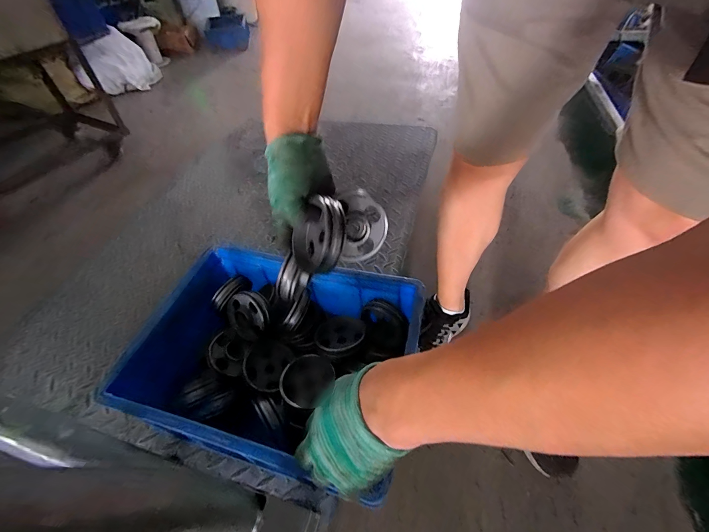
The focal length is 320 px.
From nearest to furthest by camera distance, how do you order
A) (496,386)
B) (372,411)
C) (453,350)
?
1. (496,386)
2. (453,350)
3. (372,411)

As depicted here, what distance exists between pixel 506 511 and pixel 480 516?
0.051 meters

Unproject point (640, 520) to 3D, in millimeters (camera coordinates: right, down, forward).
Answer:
(482, 428, 534)

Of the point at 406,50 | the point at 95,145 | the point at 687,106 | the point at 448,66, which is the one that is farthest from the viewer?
the point at 406,50

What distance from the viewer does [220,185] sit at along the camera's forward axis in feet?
3.109

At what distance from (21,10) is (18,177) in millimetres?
641

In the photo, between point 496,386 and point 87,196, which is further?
point 87,196

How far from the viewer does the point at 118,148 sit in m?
1.370

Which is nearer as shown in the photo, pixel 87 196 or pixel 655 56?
pixel 655 56

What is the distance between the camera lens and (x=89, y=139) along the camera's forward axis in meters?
1.298

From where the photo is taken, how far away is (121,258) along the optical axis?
756mm

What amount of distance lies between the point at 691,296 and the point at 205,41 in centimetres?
294.1

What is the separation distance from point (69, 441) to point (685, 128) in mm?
621

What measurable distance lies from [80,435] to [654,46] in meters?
0.672

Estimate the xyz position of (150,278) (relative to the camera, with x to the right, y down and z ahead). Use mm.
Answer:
(-468, 30, 729)

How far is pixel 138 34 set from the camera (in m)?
1.981

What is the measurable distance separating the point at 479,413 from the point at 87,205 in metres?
1.445

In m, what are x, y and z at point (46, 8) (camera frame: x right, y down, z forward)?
(-1.098, -0.915, 1.130)

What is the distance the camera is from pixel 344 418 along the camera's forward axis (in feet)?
0.929

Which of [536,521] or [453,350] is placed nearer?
[453,350]

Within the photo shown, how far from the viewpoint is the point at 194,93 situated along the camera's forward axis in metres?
1.868

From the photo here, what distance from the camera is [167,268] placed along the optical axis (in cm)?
75.0

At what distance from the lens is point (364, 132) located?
1092mm
